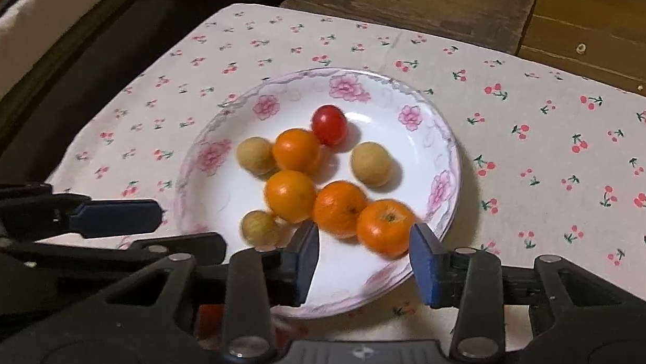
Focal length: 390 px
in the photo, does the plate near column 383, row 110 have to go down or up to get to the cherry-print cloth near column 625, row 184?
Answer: down
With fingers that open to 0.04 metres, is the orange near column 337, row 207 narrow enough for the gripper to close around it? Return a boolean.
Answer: True
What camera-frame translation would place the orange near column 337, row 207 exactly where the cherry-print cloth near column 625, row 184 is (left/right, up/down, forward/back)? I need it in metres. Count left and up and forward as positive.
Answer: -0.202, 0.007, 0.012
